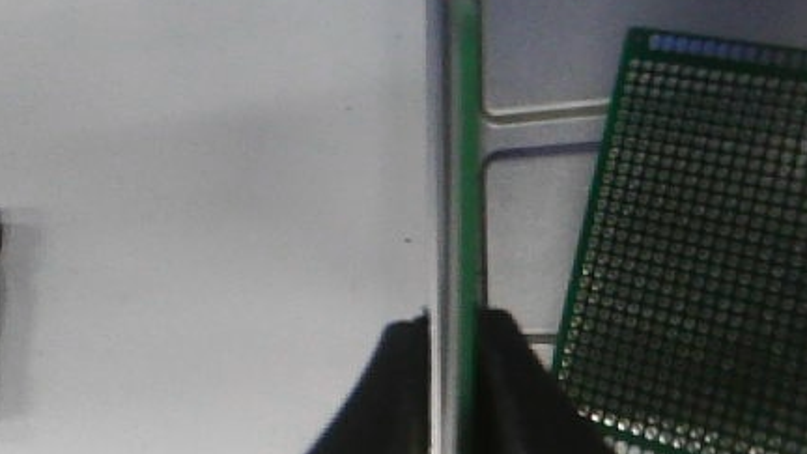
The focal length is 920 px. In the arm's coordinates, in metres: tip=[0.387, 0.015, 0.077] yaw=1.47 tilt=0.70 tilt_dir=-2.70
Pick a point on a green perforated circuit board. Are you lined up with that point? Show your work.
Green perforated circuit board: at (742, 333)
Spot straight below the gripper: (592, 368)
Offset right in the image ≈ 0.028 m
Offset up in the image ≈ 0.006 m
Image right, in the arm's axes = (cos(yaw), sin(yaw)) = (cos(1.47), sin(1.47)) = (0.101, 0.995)
Image up, in the arm's axes = (-sin(yaw), cos(yaw)) = (-0.995, 0.101)
Move = offset right × image right + offset up × image up = 0.028 × (0.101, 0.995) + 0.006 × (-0.995, 0.101) = (-0.003, 0.028) m
New position = tip + move = (0.387, 0.015) + (-0.003, 0.028) = (0.384, 0.043) m
Distance to move = √((-0.003)² + 0.028²) = 0.028 m
Lined up (within 0.02 m)? 0.028 ≥ 0.02, so no
